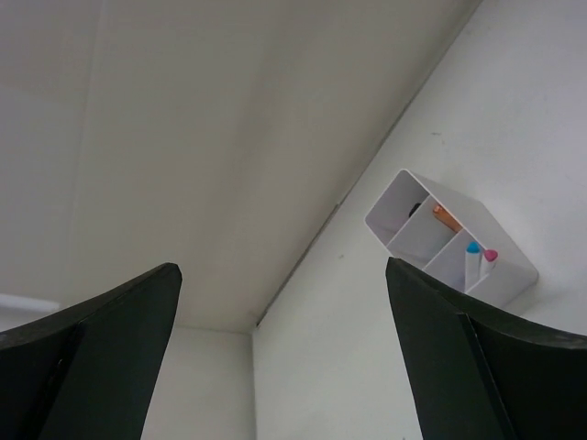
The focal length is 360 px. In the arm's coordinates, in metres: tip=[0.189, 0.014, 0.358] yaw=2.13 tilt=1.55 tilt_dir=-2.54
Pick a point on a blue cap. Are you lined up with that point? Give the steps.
Blue cap: pixel (473, 247)
Where the gripper would land if lowered vertically: right of the picture
Gap right in the picture ≈ -0.077 m
Gap up in the picture ≈ 0.127 m
Picture right, in the arm's axes = (cos(yaw), sin(yaw)) = (cos(2.13), sin(2.13)) = (-0.531, 0.848)
Picture up, in the arm's axes = (-sin(yaw), cos(yaw)) = (-0.848, -0.531)
Move = gap right · picture right + gap up · picture up = -0.077 · (-0.531, 0.848) + 0.127 · (-0.848, -0.531) = (-0.067, -0.133) m
Goal = tip + move = (0.189, 0.014) + (-0.067, -0.133) = (0.122, -0.119) m
Distance to move = √((-0.067)² + (-0.133)²) = 0.149 m
Lined up (within 0.02 m)? 0.149 ≥ 0.02, so no
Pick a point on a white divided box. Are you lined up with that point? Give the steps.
White divided box: pixel (418, 238)
Where the gripper would land if lowered vertically: right of the picture
Gap right in the picture ≈ -0.153 m
Gap up in the picture ≈ 0.190 m
Picture right, in the arm's axes = (cos(yaw), sin(yaw)) = (cos(2.13), sin(2.13)) = (-0.531, 0.848)
Picture up, in the arm's axes = (-sin(yaw), cos(yaw)) = (-0.848, -0.531)
Move = gap right · picture right + gap up · picture up = -0.153 · (-0.531, 0.848) + 0.190 · (-0.848, -0.531) = (-0.080, -0.231) m
Goal = tip + move = (0.189, 0.014) + (-0.080, -0.231) = (0.109, -0.217) m
Distance to move = √((-0.080)² + (-0.231)²) = 0.244 m
Lined up (within 0.02 m)? 0.244 ≥ 0.02, so no
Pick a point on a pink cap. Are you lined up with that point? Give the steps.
Pink cap: pixel (490, 254)
Where the gripper would land if lowered vertically: right of the picture
Gap right in the picture ≈ -0.065 m
Gap up in the picture ≈ 0.114 m
Picture right, in the arm's axes = (cos(yaw), sin(yaw)) = (cos(2.13), sin(2.13)) = (-0.531, 0.848)
Picture up, in the arm's axes = (-sin(yaw), cos(yaw)) = (-0.848, -0.531)
Move = gap right · picture right + gap up · picture up = -0.065 · (-0.531, 0.848) + 0.114 · (-0.848, -0.531) = (-0.062, -0.116) m
Goal = tip + move = (0.189, 0.014) + (-0.062, -0.116) = (0.127, -0.102) m
Distance to move = √((-0.062)² + (-0.116)²) = 0.132 m
Lined up (within 0.02 m)? 0.132 ≥ 0.02, so no
